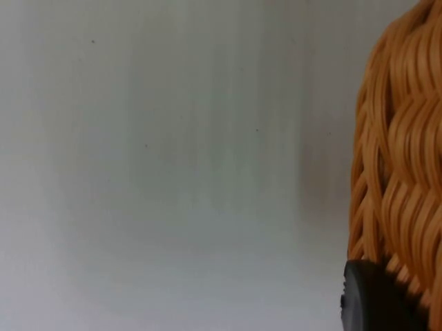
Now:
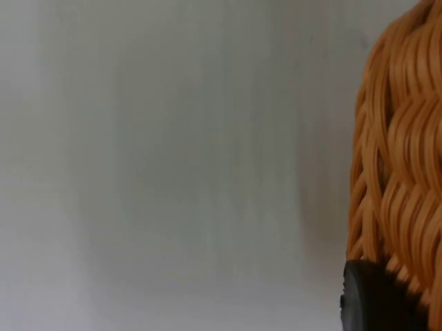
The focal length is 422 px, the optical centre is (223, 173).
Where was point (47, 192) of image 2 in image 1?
[168, 53]
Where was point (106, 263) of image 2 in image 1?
[208, 128]
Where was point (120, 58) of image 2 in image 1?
out of view
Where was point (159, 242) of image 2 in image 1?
[252, 118]
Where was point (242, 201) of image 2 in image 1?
[324, 93]
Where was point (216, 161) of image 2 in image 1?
[306, 52]
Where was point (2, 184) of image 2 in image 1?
[134, 39]
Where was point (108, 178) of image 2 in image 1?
[217, 51]
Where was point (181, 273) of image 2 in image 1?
[267, 150]
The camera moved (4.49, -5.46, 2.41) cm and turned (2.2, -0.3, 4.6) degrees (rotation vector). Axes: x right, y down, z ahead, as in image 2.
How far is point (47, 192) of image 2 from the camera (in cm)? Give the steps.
Match in image 1: (168, 53)
Lens distortion: small
Without the rotation = (168, 53) rotated by (-2.2, 0.3, -4.6) degrees = (162, 75)
Disparity in y = 75 - 192 = -117 px
Pixels from centre = 75 - 173 = -98 px
Depth = (focal length * move down - pixels from centre * move ahead) / disparity = (422 * (-5.46) - (-98) * 2.41) / (-117) = (-2304.12 - (-236.18)) / (-117) = -2067.94 / (-117) = 17.7 cm
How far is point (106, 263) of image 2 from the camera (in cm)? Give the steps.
Match in image 1: (208, 128)
Lens distortion: small
Without the rotation = (208, 128) rotated by (-2.2, 0.3, -4.6) degrees = (207, 146)
Disparity in y = 146 - 263 = -117 px
Pixels from centre = 146 - 173 = -27 px
Depth = (focal length * move down - pixels from centre * move ahead) / disparity = (422 * (-5.46) - (-27) * 2.41) / (-117) = (-2304.12 - (-65.07)) / (-117) = -2239.05 / (-117) = 19.1 cm
